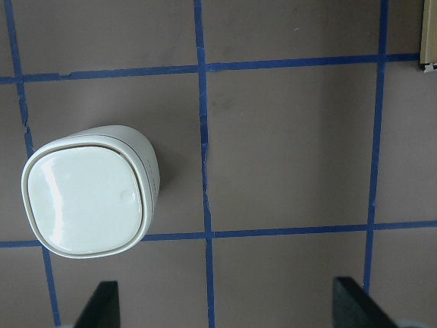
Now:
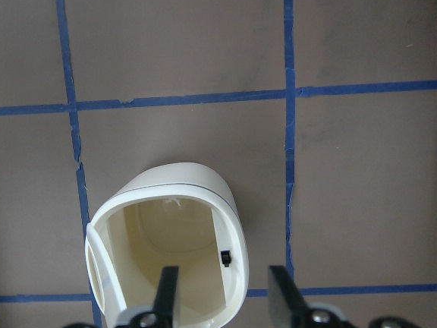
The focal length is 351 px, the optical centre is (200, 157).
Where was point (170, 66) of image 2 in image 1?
[101, 44]
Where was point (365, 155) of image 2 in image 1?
[264, 119]
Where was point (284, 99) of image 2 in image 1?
[196, 73]
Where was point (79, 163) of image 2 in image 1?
[26, 128]
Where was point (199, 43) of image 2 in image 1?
[124, 25]
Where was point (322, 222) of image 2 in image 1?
[232, 175]
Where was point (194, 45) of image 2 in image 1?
[120, 27]
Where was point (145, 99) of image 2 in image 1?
[81, 73]
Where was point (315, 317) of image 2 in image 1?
on the gripper
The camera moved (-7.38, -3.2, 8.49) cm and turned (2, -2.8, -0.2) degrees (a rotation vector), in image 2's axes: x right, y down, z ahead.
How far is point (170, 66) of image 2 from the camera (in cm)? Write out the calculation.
Match in image 1: (101, 44)
Lens distortion: small
Without the rotation = (101, 44) rotated by (-2, 2.8, 0.2) degrees = (121, 58)
Shift in x = 121 - 170 = -49 px
Pixels from centre = 121 - 200 = -79 px
Depth = (focal length × move right - pixels from centre × move ahead) / shift = (351 × (-7.38) - (-79) × 8.49) / (-49) = (-2590.38 - (-670.71)) / (-49) = -1919.67 / (-49) = 39.2 cm
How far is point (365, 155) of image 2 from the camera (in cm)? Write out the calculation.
Match in image 1: (264, 119)
Lens distortion: small
Without the rotation = (264, 119) rotated by (-2, 2.8, 0.2) degrees = (282, 131)
Shift in x = 282 - 365 = -83 px
Pixels from centre = 282 - 200 = 82 px
Depth = (focal length × move right - pixels from centre × move ahead) / shift = (351 × (-7.38) - 82 × 8.49) / (-83) = (-2590.38 - 696.18) / (-83) = -3286.56 / (-83) = 39.6 cm
